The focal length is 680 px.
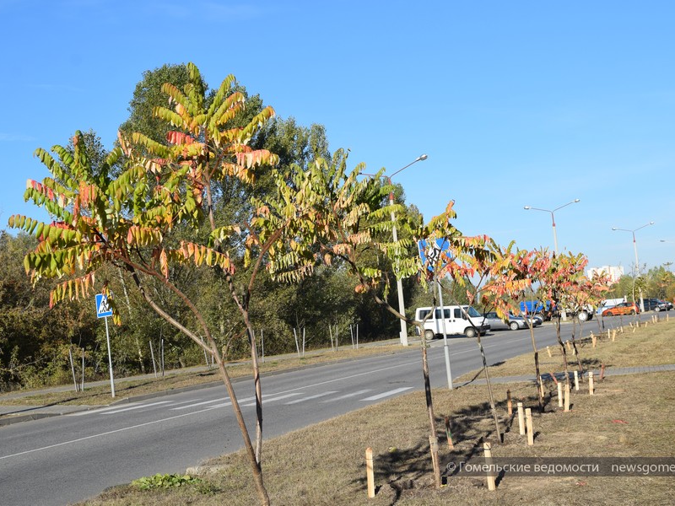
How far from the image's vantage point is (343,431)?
10.6 m

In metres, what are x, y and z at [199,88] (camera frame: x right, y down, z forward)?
(-1.07, -1.28, 5.32)

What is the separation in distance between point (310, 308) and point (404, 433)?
3141 centimetres

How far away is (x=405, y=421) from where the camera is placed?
1106 centimetres

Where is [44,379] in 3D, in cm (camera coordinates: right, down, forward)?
(-1148, 497, 2694)

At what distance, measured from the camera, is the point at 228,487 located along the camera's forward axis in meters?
7.58

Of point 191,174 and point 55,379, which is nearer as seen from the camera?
point 191,174

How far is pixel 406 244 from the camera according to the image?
7.40 metres

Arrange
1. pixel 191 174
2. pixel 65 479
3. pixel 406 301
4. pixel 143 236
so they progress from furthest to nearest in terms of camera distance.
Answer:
pixel 406 301
pixel 65 479
pixel 191 174
pixel 143 236

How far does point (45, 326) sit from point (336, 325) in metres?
18.7

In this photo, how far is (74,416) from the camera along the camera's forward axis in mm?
17019

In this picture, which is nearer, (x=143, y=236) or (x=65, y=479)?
(x=143, y=236)

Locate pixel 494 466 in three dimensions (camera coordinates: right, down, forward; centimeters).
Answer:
(173, 237, 756)

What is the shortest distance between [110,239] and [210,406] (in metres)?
12.4

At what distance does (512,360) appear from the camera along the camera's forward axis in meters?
22.1

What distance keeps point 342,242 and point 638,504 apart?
3761 millimetres

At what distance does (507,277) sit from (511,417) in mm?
2144

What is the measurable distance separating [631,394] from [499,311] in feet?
12.2

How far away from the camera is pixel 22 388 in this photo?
26.3 meters

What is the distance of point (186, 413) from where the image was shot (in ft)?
50.4

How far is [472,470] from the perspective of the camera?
759 centimetres

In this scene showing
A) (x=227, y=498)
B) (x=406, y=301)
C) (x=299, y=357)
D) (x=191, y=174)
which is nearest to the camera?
(x=191, y=174)

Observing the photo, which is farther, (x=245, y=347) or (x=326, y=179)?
(x=245, y=347)
